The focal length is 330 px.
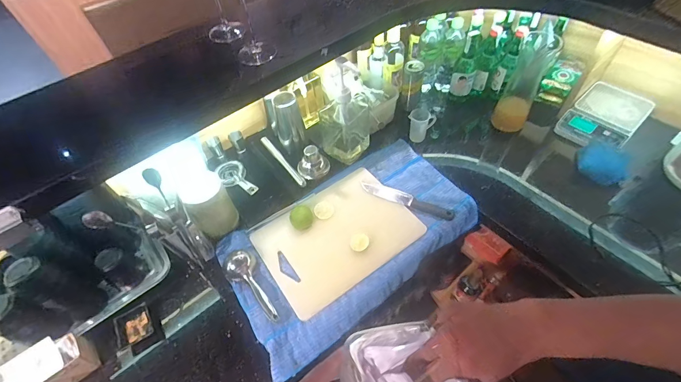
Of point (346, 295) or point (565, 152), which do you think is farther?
point (565, 152)

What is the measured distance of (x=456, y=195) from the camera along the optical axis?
0.816 metres

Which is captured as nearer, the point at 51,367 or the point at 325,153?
the point at 51,367

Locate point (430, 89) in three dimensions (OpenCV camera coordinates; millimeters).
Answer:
(305, -346, 1116)

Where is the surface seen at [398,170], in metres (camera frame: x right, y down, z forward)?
(0.158, -0.056, 0.893)

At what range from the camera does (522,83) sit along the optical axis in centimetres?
96.4

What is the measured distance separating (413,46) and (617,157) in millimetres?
653

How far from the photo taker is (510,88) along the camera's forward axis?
101.2 cm

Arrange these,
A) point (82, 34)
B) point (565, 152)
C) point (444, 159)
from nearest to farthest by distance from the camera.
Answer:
point (565, 152)
point (444, 159)
point (82, 34)

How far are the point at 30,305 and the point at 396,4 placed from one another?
0.994 m

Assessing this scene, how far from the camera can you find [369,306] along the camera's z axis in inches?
27.58

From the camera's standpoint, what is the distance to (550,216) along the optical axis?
107.6cm

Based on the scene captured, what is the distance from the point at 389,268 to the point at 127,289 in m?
0.576

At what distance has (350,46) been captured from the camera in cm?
74.4

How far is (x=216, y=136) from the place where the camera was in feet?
2.939

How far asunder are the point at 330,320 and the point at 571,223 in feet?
2.843

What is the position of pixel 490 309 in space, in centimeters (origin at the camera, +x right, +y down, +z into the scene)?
(15.0, 11.9, 32.8)

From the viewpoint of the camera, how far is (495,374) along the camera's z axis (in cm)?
31.1

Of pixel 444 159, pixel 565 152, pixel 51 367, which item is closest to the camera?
pixel 51 367

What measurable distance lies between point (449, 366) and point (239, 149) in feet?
2.582

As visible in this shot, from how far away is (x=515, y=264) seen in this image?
0.928 meters

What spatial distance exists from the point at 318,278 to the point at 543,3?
963 mm

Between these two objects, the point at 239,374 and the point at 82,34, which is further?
the point at 82,34
